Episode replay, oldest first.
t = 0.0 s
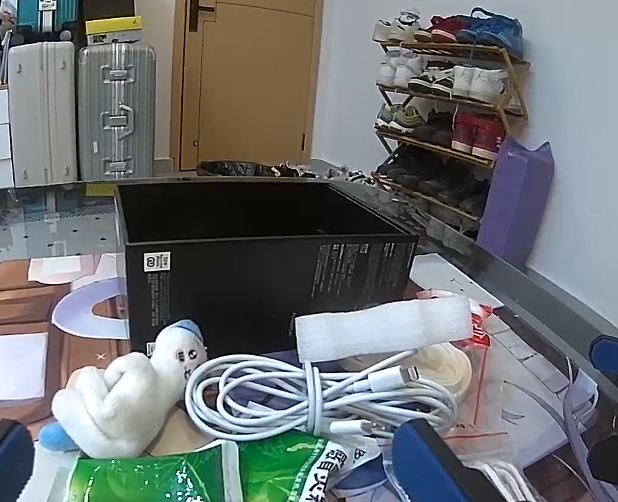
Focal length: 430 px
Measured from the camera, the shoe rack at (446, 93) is 155.1cm away.
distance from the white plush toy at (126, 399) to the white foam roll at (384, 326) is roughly 12.1cm
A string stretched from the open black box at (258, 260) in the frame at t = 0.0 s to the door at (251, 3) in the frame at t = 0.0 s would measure 253.1cm.
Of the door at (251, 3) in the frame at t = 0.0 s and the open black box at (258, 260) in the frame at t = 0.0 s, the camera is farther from the door.
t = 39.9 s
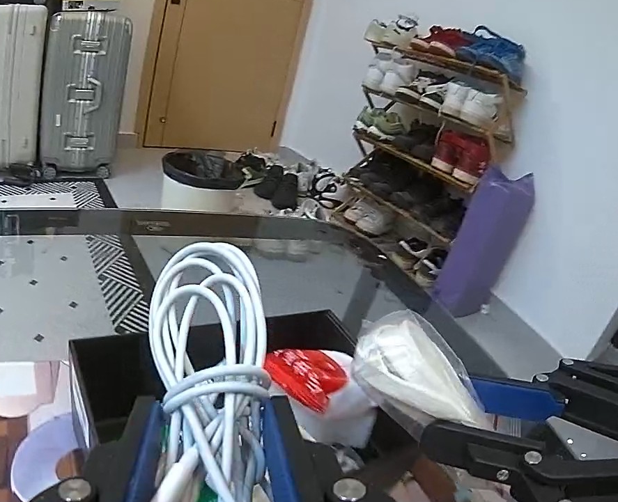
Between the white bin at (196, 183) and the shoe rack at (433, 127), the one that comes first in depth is the white bin.
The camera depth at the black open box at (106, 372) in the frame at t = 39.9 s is 20.9cm.
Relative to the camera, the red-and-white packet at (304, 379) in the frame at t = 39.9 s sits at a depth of 22.2cm.
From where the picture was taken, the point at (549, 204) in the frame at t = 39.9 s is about 144.1cm away.
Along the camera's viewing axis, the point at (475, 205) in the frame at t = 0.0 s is 155.0cm out.
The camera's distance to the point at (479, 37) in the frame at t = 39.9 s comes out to 141.1cm.
